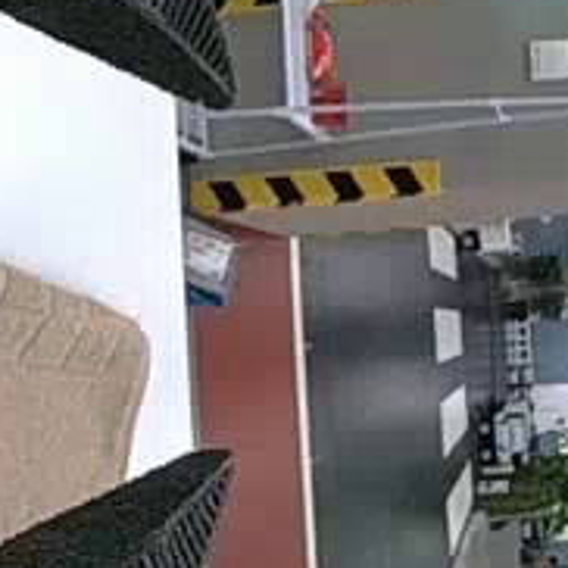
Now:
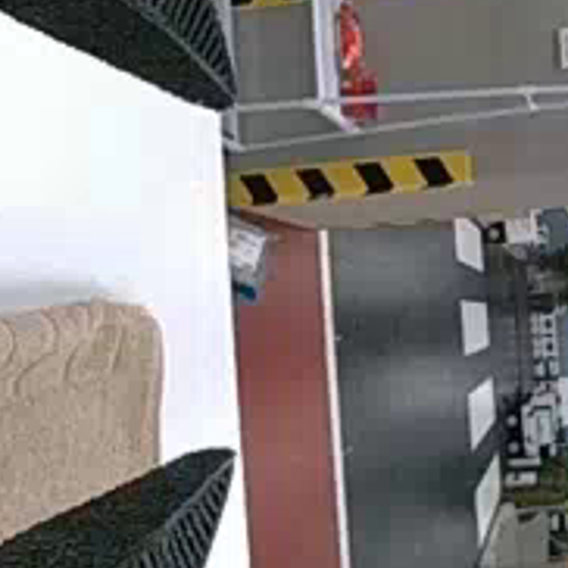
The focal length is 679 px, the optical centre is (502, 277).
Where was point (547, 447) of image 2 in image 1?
[520, 455]
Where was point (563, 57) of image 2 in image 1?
[533, 70]
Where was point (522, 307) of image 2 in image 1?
[496, 315]
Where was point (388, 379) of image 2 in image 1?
[362, 387]
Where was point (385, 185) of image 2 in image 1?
[355, 193]
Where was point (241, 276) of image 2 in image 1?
[208, 283]
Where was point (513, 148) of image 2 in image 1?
[483, 158]
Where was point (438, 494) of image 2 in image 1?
[409, 502]
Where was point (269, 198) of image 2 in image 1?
[238, 204]
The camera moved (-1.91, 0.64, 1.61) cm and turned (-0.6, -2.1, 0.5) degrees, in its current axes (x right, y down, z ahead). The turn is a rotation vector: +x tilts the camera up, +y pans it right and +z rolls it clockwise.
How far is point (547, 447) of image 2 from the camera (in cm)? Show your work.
Match in image 1: (520, 455)
Lens distortion: small
Corrected for the turn = (520, 455) rotated by (0.6, 2.1, -0.5) degrees = (546, 447)
Disparity in x = 546 - 547 = -1 px, too small to triangulate
Estimated depth ≈ 951.7 cm
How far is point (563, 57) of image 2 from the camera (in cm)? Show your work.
Match in image 1: (533, 70)
Lens distortion: small
Corrected for the turn = (533, 70) rotated by (0.6, 2.1, -0.5) degrees = (556, 61)
Disparity in x = 556 - 563 = -7 px, too small to triangulate
Estimated depth ≈ 204.1 cm
